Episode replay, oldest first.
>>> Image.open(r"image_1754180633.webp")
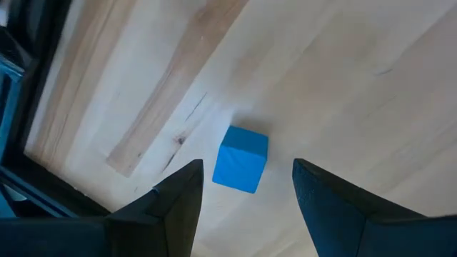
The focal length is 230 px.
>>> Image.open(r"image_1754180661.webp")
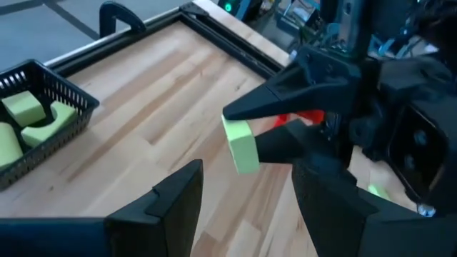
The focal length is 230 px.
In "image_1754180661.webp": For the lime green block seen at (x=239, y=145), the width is 16 mm.
